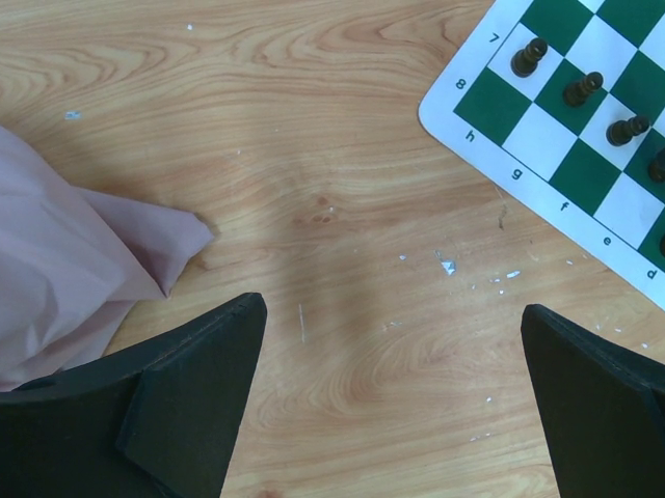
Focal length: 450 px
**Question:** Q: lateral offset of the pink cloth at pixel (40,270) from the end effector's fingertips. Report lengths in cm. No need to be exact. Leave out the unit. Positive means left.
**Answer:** +13

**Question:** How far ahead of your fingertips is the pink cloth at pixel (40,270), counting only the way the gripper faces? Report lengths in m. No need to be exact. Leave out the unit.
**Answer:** 0.02

